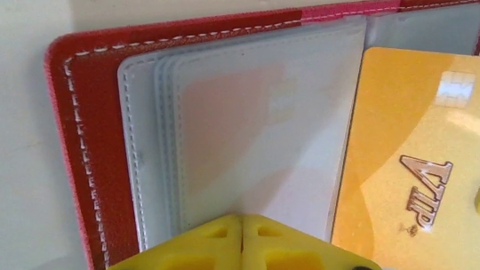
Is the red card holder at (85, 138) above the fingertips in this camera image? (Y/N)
Y
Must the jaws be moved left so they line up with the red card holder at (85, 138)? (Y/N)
Y
